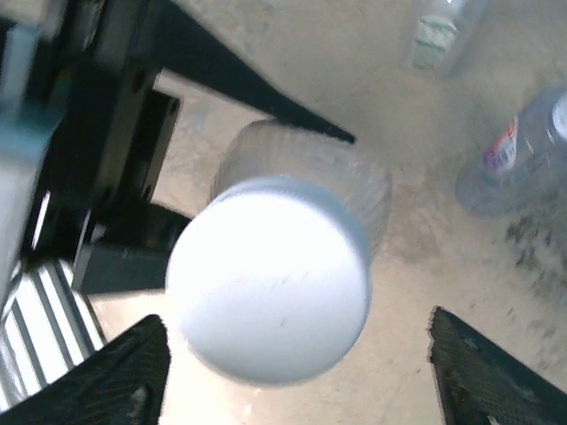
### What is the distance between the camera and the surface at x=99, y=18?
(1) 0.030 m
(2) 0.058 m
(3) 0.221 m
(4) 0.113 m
(4) 0.113 m

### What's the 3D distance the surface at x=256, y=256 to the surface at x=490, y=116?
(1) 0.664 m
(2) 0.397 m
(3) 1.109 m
(2) 0.397 m

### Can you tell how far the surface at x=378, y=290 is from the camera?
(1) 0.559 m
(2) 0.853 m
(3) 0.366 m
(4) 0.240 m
(3) 0.366 m

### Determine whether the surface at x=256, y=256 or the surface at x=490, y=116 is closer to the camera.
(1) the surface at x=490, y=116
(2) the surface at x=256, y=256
(2) the surface at x=256, y=256

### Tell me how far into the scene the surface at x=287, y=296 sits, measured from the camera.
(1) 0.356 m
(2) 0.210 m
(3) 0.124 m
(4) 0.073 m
(4) 0.073 m

